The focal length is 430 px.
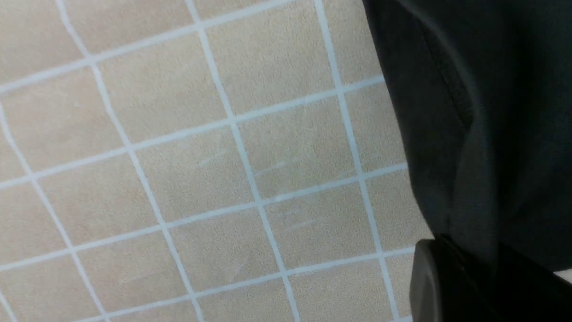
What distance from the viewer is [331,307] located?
8.51 inches

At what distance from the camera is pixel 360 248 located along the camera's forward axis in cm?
20.5

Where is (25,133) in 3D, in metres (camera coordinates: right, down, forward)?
(-0.114, -0.012, 0.190)

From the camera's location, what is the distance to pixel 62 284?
0.709 ft

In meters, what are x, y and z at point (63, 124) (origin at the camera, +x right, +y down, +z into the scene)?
(-0.096, -0.016, 0.188)

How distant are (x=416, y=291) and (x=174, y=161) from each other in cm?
12.3

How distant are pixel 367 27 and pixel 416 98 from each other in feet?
0.148

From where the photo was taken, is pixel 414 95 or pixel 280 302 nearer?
pixel 414 95

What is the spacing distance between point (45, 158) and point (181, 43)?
0.082 meters

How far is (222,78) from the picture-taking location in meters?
0.179

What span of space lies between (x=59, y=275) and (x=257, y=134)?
124 mm

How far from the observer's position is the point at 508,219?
0.153 meters

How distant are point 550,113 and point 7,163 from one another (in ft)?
0.725

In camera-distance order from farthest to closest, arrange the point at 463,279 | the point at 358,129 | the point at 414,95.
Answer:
the point at 358,129 → the point at 414,95 → the point at 463,279

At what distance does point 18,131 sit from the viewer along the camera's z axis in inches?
7.49

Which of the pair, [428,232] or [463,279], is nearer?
[463,279]

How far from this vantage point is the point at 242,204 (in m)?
0.199

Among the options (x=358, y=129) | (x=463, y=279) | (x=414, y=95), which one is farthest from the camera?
(x=358, y=129)

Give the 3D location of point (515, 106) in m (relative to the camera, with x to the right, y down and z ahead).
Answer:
(0.077, -0.018, 0.144)

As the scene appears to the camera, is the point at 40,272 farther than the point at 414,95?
Yes

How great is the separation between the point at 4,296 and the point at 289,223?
0.495ft

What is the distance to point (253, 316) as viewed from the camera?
219mm

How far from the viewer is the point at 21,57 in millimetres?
179
